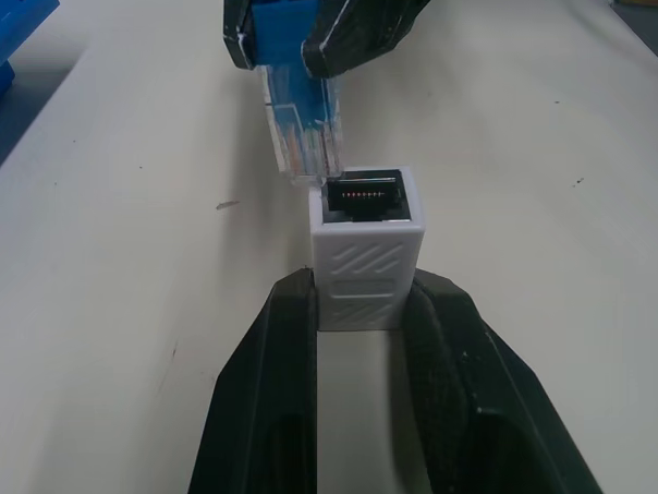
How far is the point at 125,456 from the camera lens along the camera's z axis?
8.9 cm

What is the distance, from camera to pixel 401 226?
0.078 metres

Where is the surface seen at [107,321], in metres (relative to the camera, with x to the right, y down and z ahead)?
(-0.057, 0.019, 0.109)

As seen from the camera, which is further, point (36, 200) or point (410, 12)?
point (36, 200)

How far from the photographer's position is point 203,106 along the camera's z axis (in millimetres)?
175

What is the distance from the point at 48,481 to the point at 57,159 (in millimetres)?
115

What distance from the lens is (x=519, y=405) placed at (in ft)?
0.200

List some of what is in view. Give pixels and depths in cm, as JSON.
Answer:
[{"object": "white coupler", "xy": [364, 248], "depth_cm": 8.1}]

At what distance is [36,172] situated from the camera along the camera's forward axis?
152 mm

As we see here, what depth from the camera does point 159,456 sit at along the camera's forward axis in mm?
89

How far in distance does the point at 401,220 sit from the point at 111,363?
76 millimetres

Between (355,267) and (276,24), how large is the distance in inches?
1.82

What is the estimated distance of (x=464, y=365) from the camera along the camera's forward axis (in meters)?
0.064

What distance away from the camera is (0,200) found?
143mm

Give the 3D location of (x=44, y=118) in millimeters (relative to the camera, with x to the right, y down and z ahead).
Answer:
(-117, -53, 173)

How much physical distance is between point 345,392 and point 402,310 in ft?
0.072

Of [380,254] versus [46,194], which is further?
[46,194]
